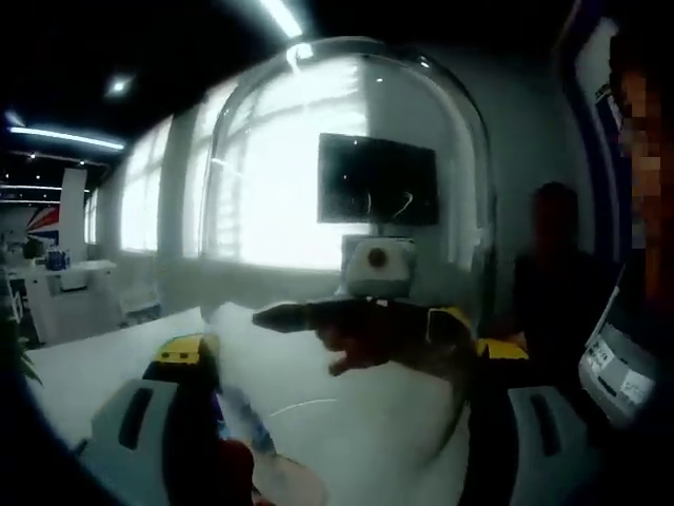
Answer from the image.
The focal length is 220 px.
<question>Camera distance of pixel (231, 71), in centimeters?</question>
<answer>Depth: 175 centimeters.</answer>
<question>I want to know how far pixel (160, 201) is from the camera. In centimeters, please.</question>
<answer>Somewhere near 193 centimeters.</answer>
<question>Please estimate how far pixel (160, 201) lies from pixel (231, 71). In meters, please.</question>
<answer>I get 1.74 meters.</answer>
